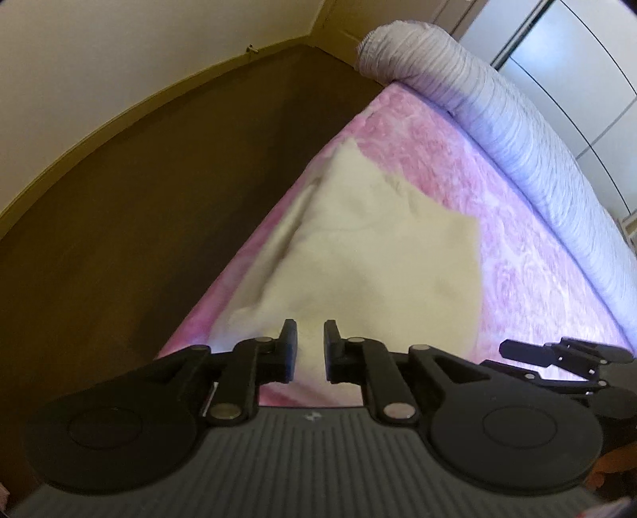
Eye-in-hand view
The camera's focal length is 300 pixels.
Could you tell me how far apart the spot at (258, 51) and the spot at (137, 122) really are?

31.5in

In this picture, how far from the camera is the spot at (263, 167)?

42.8in

How far into the scene is the spot at (446, 230), counting from the camera?

13.0in

please estimate depth for the spot at (389, 358)

3.4in

Distance between the spot at (389, 358) and the spot at (446, 230) please

11.2in

What's the depth to the spot at (137, 122)?

38.2in

How far do you reckon the spot at (263, 167) is from the spot at (196, 92)?

21.3in

Ranking the spot at (258, 51) and the spot at (331, 190) by distance from the camera, which comes out farther?

the spot at (258, 51)

